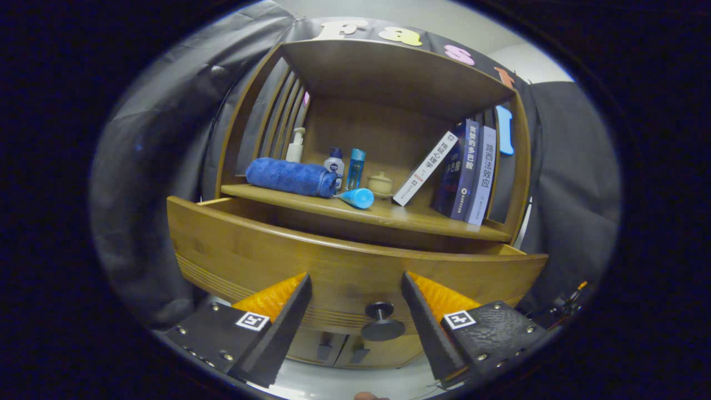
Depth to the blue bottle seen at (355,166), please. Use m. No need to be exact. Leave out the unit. 0.49
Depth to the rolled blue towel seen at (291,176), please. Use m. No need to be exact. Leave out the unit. 0.29
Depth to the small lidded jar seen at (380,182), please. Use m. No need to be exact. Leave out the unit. 0.48
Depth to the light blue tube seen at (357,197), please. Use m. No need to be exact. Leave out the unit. 0.27
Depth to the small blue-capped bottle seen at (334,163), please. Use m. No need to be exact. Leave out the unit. 0.50
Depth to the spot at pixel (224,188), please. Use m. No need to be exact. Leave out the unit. 0.23
